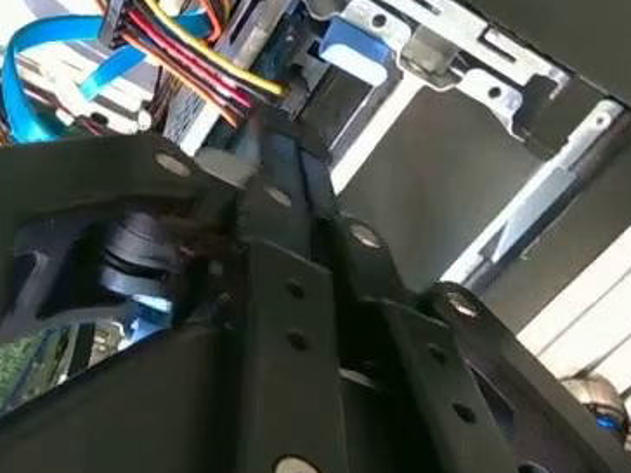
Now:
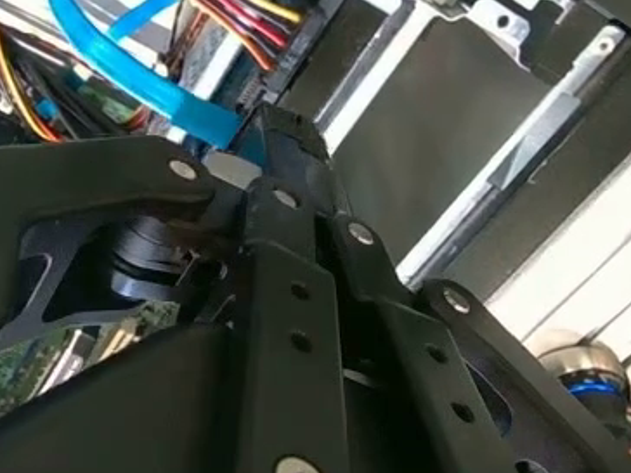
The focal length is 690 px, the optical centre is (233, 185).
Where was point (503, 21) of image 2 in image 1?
[495, 92]
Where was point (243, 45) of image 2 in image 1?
[222, 116]
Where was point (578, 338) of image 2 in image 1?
[576, 371]
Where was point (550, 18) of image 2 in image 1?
[543, 92]
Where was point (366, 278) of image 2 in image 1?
on the gripper
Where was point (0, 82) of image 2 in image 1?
out of view
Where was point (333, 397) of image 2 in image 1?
on the gripper
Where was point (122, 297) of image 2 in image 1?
on the gripper
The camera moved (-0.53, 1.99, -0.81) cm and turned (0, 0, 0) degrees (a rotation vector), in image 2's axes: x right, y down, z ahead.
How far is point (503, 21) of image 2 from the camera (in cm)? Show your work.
Match in image 1: (495, 92)
Lens distortion: small
Corrected for the turn = (495, 92) rotated by (0, 0, 0) degrees = (495, 92)
Parallax in y = 92 − 21 = 71 px
Pixels from centre = 92 − 185 = -93 px
Depth = (focal length × move down − pixels from centre × move ahead) ÷ parallax = (690 × 1.99 − (-93) × (-0.81)) ÷ 71 = (1373.1 − 75.33) ÷ 71 = 1297.77 ÷ 71 = 18.3 cm
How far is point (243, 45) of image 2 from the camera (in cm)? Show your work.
Match in image 1: (222, 116)
Lens distortion: small
Corrected for the turn = (222, 116) rotated by (0, 0, 0) degrees = (222, 116)
Parallax in y = 116 − 45 = 71 px
Pixels from centre = 116 − 185 = -69 px
Depth = (focal length × move down − pixels from centre × move ahead) ÷ parallax = (690 × 1.99 − (-69) × (-0.81)) ÷ 71 = (1373.1 − 55.89) ÷ 71 = 1317.21 ÷ 71 = 18.6 cm
